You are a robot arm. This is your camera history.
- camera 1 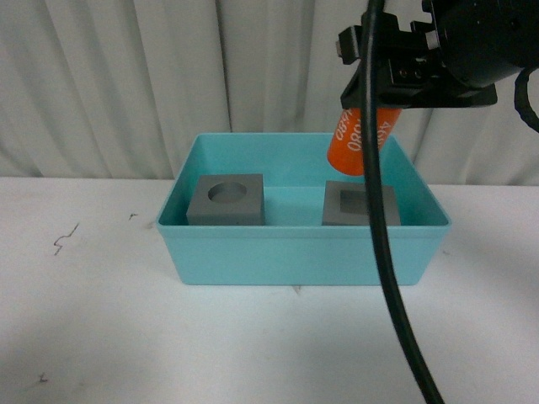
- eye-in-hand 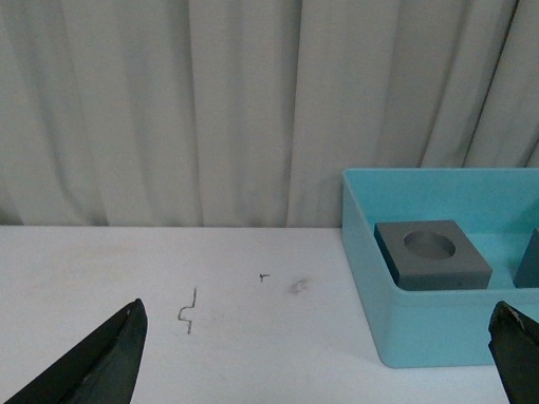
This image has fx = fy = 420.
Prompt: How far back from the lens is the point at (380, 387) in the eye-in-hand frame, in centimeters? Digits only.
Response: 37.3

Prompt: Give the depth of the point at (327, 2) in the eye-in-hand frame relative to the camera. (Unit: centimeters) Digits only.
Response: 42.6

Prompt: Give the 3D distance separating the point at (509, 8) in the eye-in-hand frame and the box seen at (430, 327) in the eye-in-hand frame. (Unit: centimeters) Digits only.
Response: 34.8

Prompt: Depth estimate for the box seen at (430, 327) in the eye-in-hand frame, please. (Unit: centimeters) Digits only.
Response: 35.4

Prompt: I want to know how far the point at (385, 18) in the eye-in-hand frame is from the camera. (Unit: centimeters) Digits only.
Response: 44.3

